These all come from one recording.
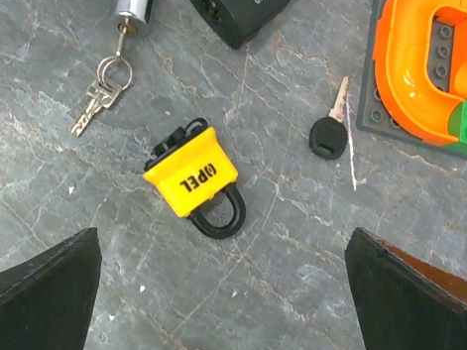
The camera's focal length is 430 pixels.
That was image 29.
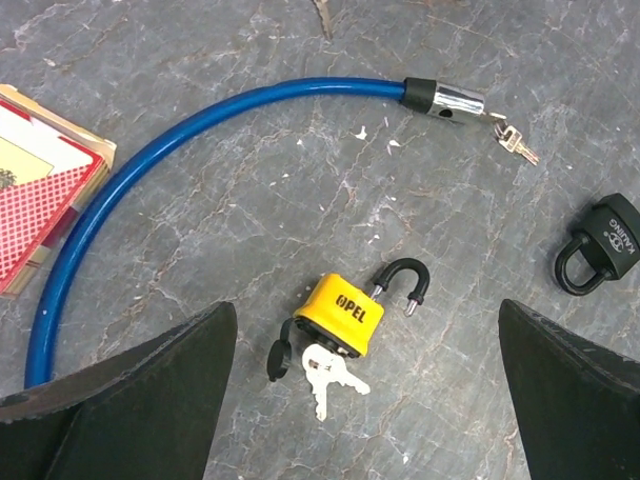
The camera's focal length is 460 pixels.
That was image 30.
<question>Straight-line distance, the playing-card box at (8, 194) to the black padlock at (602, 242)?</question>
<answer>391 millimeters</answer>
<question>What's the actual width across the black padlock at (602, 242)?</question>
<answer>55 millimeters</answer>
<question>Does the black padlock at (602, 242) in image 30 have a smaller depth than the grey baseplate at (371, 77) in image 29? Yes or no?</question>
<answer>no</answer>
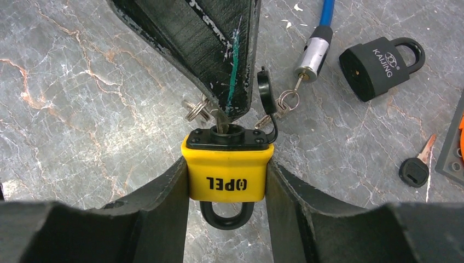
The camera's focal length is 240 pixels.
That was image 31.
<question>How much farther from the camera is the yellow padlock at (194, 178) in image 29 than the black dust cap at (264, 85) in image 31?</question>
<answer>128 millimeters</answer>
